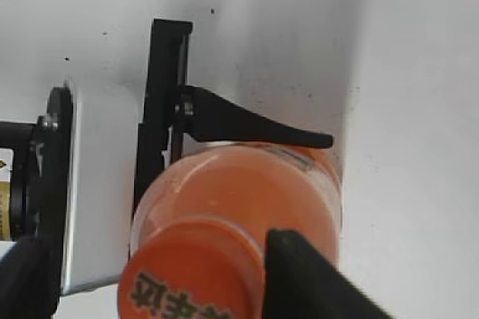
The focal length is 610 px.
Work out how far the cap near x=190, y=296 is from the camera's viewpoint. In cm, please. about 12.0 cm
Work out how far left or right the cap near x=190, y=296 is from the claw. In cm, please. 0.6 cm to the right
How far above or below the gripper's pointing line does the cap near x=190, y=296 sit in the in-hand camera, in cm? 0.2 cm down
